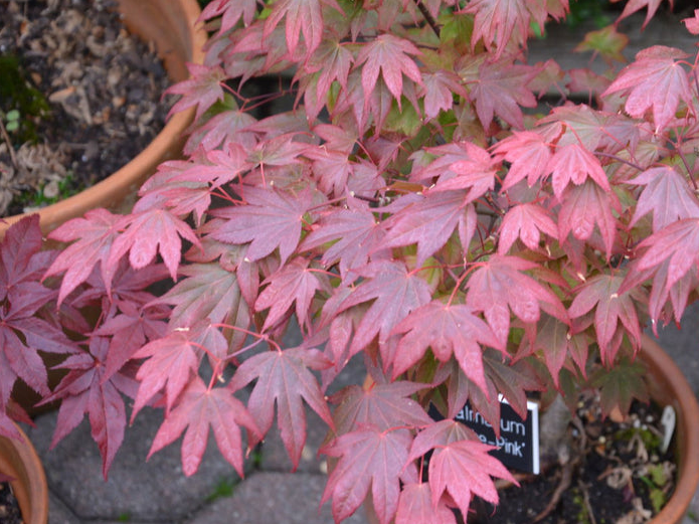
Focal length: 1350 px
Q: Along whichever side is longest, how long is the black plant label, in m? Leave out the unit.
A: 0.082
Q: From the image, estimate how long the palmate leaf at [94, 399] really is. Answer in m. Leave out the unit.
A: 0.091
